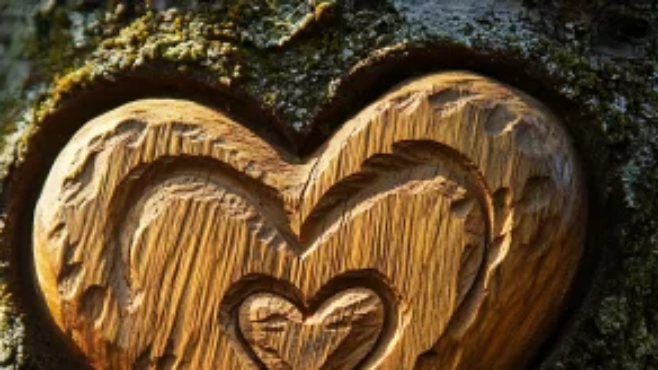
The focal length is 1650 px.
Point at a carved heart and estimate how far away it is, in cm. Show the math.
Pixel: (314, 285)
Endpoints: (52, 312), (580, 253)
Size in the image = √((580 - 52)² + (312 - 253)²) = 531 px
Physical size ≈ 15.0 cm
Distance = focal length × physical size / size in the image = 1650 × 15.0 / 531 = 46.6 cm
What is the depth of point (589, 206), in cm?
48.7
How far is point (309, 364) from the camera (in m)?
0.47
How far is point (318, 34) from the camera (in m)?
0.49
